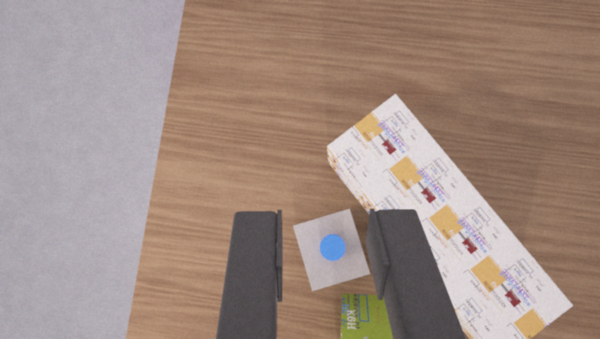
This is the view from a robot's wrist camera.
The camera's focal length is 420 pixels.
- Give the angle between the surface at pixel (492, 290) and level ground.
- 0°
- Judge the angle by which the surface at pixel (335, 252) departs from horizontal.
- 0°
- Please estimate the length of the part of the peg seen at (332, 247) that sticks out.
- 23 mm
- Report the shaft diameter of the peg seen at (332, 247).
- 24 mm
